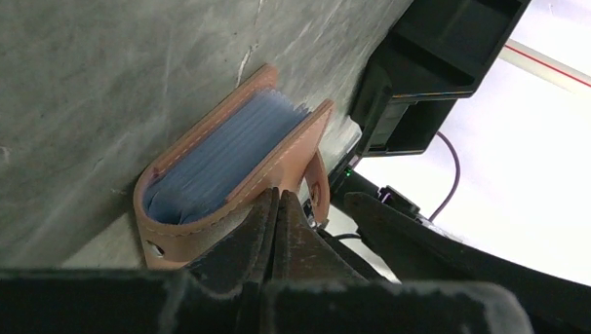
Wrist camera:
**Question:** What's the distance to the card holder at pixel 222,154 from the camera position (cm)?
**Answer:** 13.0

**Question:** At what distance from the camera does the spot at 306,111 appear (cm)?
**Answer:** 14.9

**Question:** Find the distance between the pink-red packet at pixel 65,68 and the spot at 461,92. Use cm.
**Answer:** pink-red packet not visible

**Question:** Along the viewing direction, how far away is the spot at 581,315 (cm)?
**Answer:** 14.1

